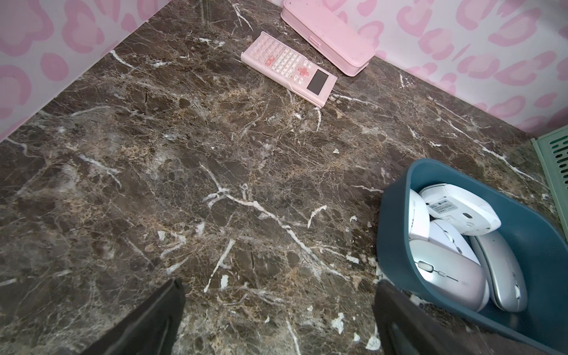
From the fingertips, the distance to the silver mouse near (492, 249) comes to 14.2 inches.
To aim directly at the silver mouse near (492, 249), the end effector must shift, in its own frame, down.
